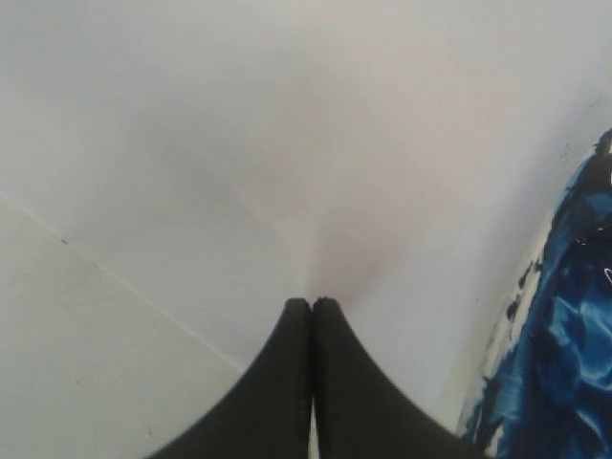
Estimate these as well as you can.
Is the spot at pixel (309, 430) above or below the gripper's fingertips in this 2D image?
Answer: below
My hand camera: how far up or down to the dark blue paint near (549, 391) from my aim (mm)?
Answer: down: 41
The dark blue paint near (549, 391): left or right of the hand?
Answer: right
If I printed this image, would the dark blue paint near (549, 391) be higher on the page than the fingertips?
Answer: no
